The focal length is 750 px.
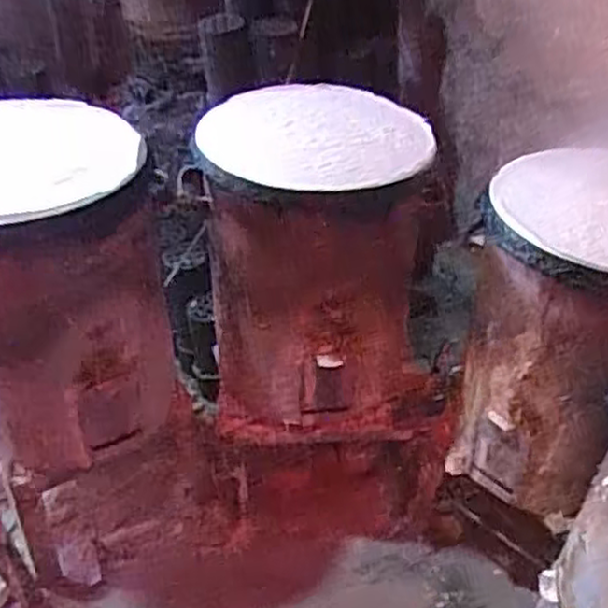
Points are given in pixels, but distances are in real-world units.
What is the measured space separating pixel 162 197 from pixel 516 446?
72.8cm

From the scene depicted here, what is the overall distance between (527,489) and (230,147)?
0.740 metres

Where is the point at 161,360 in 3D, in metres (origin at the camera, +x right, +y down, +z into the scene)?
(-0.232, 0.092, 1.224)

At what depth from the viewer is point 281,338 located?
1.291 m

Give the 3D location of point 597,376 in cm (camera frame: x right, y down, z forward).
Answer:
(42.1, 10.5, 104.7)

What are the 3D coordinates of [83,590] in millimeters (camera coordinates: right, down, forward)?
(-424, 553, 1438)

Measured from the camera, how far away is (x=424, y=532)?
1531 mm

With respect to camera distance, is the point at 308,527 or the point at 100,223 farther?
the point at 308,527

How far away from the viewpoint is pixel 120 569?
1.485m

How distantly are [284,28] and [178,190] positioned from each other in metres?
1.005

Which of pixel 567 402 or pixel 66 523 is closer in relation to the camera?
pixel 567 402

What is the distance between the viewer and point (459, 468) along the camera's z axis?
130.8 cm

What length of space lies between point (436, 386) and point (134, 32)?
1494 mm

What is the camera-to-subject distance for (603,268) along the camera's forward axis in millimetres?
969

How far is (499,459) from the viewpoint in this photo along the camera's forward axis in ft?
4.000

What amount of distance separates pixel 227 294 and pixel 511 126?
87.7 cm

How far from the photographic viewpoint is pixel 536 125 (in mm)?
1764

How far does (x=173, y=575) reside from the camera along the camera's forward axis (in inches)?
58.39

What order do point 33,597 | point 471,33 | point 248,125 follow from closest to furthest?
point 248,125 → point 33,597 → point 471,33

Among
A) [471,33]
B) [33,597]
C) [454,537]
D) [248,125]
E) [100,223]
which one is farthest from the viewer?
[471,33]

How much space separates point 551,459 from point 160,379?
25.70 inches

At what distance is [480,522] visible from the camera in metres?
1.483

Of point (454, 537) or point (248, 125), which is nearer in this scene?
point (248, 125)
